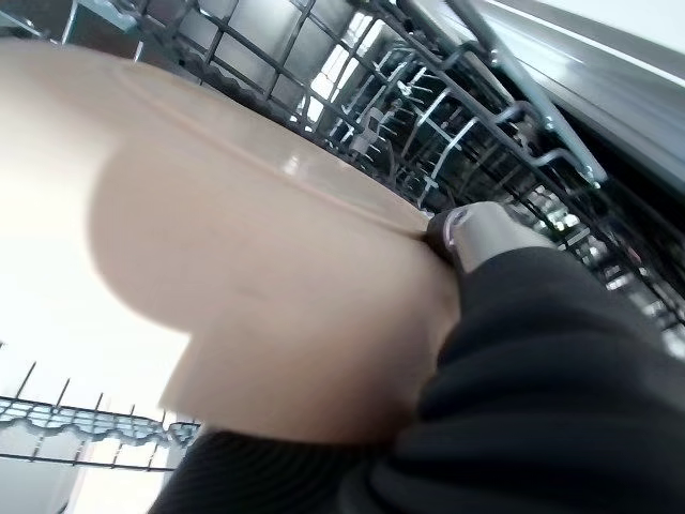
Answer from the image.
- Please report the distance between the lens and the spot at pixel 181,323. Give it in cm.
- The spot at pixel 181,323 has a depth from the camera of 7.3 centimeters.
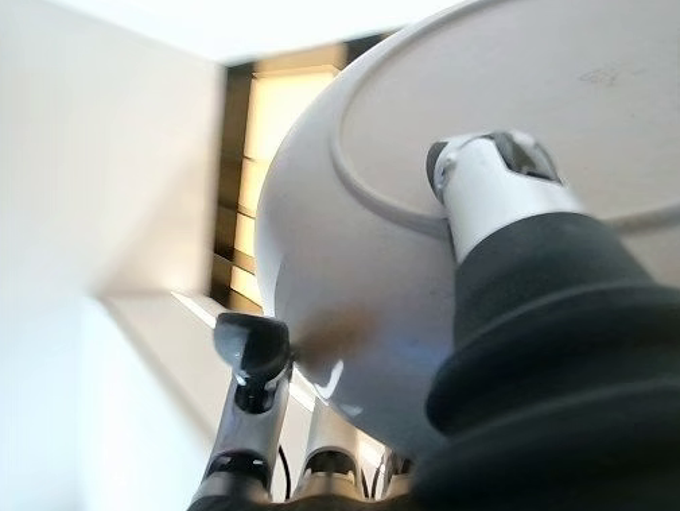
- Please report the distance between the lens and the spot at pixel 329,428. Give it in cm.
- The spot at pixel 329,428 has a depth from the camera of 11.6 centimeters.
